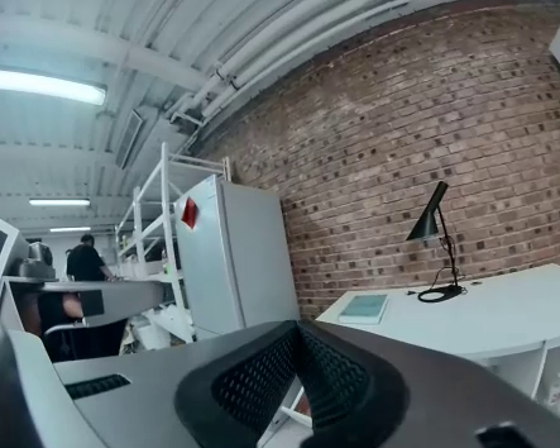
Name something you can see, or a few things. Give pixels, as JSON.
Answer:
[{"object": "desk", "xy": [506, 309]}]

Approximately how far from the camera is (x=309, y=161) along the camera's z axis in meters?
1.25

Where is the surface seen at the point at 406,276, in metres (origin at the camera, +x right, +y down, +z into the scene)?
(0.683, 0.290, 0.889)

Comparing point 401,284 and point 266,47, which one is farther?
point 266,47

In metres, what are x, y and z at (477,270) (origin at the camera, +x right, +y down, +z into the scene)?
(0.981, 0.236, 0.657)

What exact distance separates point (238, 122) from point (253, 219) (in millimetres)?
1149

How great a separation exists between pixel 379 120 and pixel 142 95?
7.158ft

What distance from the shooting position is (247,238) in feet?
3.35

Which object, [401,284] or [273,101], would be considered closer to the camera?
[401,284]

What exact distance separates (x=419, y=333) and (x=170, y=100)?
8.614 ft

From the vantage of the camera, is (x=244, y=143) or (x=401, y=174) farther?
(x=244, y=143)

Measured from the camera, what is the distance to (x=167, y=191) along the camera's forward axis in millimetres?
1202

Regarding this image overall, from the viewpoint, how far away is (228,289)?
0.86 metres

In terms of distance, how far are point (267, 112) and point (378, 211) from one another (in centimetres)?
119.8

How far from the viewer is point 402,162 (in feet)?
2.92

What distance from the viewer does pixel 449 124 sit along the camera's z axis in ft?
2.34

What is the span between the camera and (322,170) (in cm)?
118.8

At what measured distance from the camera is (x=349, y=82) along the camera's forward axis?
3.419ft
